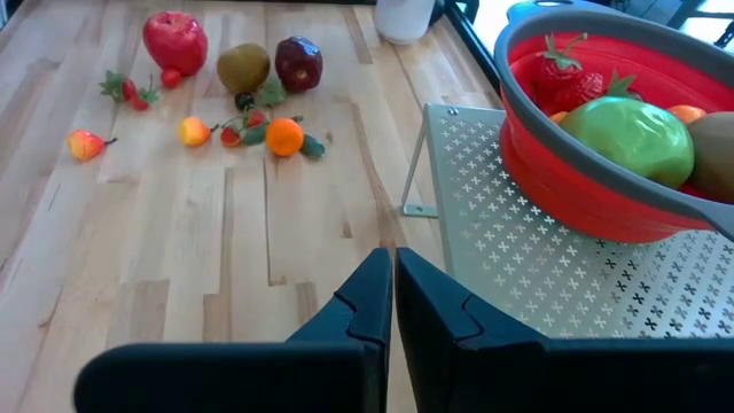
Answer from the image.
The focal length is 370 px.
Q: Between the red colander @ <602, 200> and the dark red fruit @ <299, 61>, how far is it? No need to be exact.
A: 403 millimeters
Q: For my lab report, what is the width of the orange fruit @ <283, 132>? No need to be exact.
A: 43 millimeters
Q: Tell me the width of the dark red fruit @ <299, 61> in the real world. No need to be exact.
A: 63 millimeters
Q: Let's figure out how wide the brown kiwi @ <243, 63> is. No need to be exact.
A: 70 millimeters
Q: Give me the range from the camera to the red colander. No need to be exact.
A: 197 millimeters
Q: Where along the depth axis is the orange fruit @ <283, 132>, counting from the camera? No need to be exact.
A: 425 millimeters
